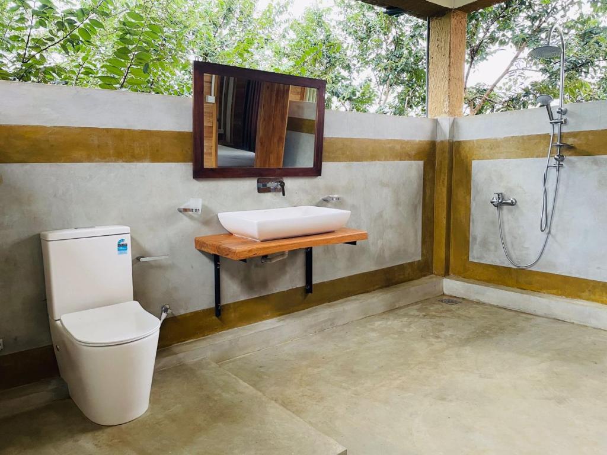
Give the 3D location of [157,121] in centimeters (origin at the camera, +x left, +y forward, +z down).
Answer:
(82, 252, -60)

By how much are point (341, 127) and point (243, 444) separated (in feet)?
7.93

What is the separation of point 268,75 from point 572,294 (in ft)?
9.32

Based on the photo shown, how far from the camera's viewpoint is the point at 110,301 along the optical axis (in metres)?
2.27

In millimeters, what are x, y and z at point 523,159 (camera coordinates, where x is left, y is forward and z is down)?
(-1817, 3678, -560)

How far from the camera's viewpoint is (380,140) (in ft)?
12.4

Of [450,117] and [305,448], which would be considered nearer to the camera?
[305,448]

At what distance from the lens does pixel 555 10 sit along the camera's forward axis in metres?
4.81

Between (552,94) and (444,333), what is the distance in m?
3.47

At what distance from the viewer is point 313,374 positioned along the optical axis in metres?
2.63

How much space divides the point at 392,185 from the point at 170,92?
2154 millimetres

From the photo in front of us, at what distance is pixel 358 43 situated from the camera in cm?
522

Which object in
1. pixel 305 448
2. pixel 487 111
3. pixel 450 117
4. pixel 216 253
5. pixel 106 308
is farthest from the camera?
pixel 487 111

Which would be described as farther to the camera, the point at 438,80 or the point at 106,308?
the point at 438,80

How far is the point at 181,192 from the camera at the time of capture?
2.67 meters

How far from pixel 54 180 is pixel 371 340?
222 centimetres

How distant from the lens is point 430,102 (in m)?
4.32

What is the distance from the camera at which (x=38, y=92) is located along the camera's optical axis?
2.13 metres

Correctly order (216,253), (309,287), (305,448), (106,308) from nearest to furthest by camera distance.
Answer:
(305,448) < (106,308) < (216,253) < (309,287)

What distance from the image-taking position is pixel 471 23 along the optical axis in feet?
17.4

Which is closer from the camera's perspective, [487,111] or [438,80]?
[438,80]

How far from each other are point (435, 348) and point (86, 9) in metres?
3.45

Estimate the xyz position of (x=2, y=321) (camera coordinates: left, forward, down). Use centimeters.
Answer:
(145, 214, 45)
